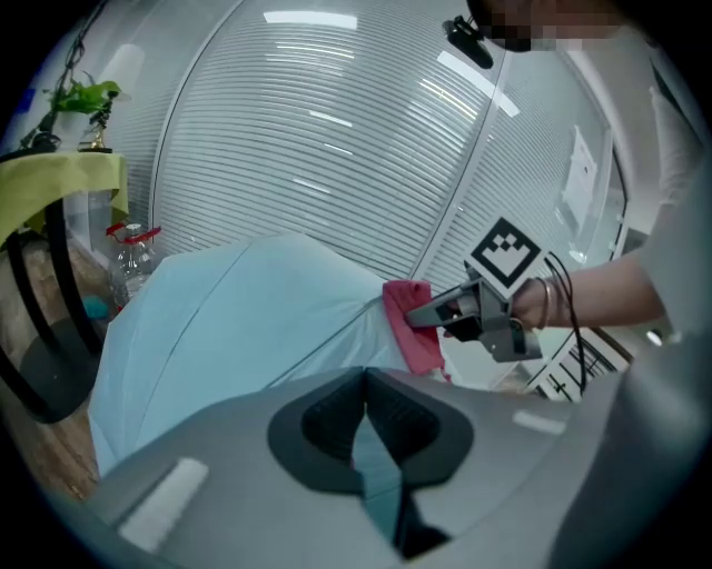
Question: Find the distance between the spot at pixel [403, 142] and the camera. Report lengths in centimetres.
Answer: 42.5 cm.

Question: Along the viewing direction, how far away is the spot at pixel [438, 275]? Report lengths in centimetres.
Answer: 62.9 cm.

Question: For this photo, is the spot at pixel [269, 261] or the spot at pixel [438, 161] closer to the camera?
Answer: The spot at pixel [269, 261].

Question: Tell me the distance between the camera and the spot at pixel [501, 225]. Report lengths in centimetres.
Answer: 13.3 cm.

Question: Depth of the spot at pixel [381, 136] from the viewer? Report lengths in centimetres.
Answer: 41.4 cm.

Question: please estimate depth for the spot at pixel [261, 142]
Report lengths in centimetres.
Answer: 39.1 cm.

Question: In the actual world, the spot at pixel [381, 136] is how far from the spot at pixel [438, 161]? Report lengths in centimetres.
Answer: 20.5 cm.

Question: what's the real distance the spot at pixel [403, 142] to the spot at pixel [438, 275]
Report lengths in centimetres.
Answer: 48.9 cm.

